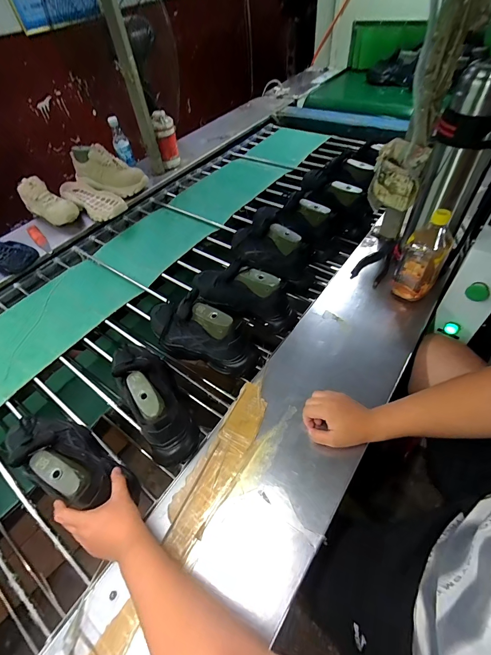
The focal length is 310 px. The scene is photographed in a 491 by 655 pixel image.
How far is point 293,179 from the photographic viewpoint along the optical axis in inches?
51.02

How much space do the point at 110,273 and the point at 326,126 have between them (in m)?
1.42

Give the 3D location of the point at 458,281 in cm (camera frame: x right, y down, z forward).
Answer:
(45.9, -10.0, 66.4)

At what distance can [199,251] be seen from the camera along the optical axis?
100.1 cm

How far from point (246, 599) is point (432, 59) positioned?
0.97m

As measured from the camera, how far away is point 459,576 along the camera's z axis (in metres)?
0.33

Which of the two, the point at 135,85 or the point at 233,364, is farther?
the point at 135,85

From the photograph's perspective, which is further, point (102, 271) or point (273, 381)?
point (102, 271)

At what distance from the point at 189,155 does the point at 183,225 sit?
0.56 metres

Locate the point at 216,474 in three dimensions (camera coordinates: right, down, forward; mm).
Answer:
(-50, 252, 528)

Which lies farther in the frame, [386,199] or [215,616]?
[386,199]

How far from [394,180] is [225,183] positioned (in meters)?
0.75

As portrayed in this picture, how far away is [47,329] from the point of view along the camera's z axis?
2.762 feet

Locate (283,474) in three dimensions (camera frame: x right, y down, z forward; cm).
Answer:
(6.3, 24.6, 51.4)

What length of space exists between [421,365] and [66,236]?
1.20 metres

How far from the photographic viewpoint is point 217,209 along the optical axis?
3.984ft

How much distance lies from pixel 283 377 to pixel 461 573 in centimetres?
37.3

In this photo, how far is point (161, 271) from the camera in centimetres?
93.5

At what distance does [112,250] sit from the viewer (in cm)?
106.5

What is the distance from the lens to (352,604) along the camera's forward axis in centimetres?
47.3

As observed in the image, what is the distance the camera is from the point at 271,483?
1.673 ft

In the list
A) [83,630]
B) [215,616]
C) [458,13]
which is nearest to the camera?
[215,616]

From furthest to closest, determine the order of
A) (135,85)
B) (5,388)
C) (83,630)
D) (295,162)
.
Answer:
(295,162) > (135,85) > (5,388) > (83,630)
